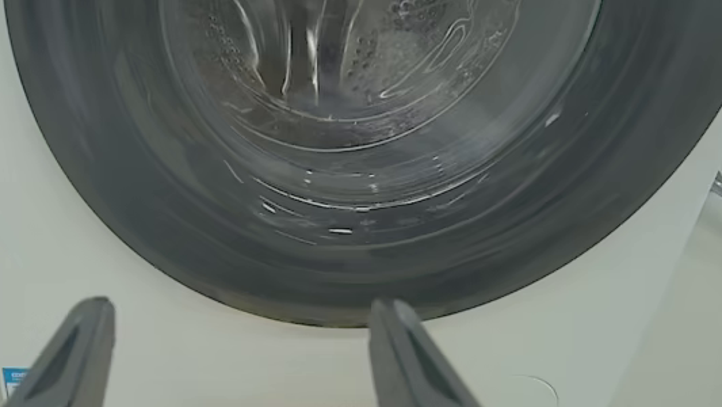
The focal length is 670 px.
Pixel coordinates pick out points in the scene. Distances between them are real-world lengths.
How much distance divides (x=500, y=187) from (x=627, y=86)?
10.6 cm

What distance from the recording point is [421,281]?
1.696 feet

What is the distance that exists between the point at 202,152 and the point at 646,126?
0.304 meters

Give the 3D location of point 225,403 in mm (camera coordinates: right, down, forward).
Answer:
(-122, 180, 586)

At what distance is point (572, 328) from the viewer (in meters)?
0.623

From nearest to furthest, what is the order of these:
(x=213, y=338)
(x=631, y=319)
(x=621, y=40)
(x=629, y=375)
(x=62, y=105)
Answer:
(x=62, y=105)
(x=621, y=40)
(x=213, y=338)
(x=631, y=319)
(x=629, y=375)

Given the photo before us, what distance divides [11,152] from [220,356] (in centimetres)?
24.0

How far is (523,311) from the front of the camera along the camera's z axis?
60.0 cm

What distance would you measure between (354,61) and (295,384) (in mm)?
283

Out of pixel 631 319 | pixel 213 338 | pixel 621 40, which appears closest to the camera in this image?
pixel 621 40

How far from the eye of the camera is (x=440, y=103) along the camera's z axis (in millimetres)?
524

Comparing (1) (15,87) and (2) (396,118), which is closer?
(1) (15,87)

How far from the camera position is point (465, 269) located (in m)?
0.519

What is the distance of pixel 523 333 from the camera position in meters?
0.613

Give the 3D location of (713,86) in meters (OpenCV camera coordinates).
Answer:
(0.224, -0.075, 0.480)

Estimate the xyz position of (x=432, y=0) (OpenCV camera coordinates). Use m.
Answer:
(0.047, -0.141, 0.489)

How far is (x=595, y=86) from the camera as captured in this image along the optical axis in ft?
1.621

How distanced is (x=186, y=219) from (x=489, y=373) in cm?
32.1

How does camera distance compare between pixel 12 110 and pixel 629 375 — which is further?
pixel 629 375

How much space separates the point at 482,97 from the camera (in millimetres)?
522

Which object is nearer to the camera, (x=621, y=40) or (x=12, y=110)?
(x=12, y=110)

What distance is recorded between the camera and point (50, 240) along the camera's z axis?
474 millimetres

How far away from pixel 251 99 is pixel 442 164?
155 millimetres
